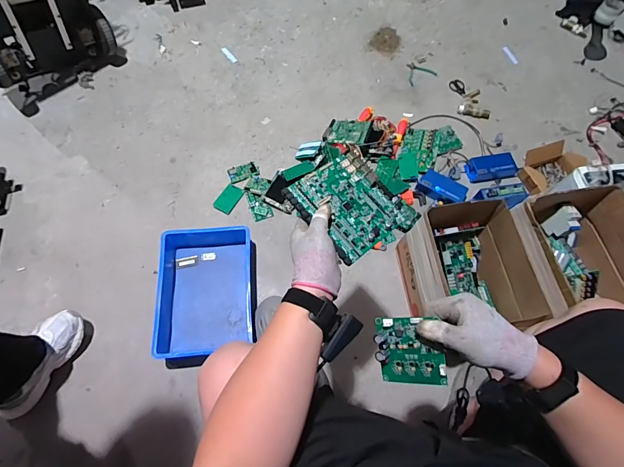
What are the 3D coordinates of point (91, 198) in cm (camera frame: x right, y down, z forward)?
(-72.7, -11.6, 117.2)

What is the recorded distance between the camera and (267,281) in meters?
1.071

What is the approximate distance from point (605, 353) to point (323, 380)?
1.966 ft

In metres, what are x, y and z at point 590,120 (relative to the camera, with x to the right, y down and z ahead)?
(1.038, -0.421, 1.327)

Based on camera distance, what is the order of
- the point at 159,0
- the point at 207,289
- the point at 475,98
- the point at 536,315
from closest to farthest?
the point at 536,315
the point at 207,289
the point at 475,98
the point at 159,0

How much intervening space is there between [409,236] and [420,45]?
95.8cm

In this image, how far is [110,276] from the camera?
107.0 centimetres

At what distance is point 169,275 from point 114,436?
0.415m

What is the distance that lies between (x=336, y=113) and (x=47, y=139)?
1.047 m

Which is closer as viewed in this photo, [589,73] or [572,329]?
[572,329]

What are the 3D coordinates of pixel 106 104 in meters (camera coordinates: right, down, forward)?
(-0.764, -0.479, 1.319)

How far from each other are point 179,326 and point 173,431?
25.3 centimetres

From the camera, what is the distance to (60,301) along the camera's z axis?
102.1 cm

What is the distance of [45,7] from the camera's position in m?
1.204

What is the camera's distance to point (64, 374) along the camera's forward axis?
0.948 m

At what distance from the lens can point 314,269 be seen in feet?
1.527

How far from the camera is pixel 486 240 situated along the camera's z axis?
1.006m

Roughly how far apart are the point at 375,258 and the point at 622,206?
2.000 ft

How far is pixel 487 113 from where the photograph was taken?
1330 millimetres

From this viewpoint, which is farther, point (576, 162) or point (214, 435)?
point (576, 162)

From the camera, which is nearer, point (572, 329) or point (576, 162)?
point (572, 329)

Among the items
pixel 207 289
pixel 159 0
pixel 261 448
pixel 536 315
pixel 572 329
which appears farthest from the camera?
pixel 159 0

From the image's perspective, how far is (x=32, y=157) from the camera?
122.9cm
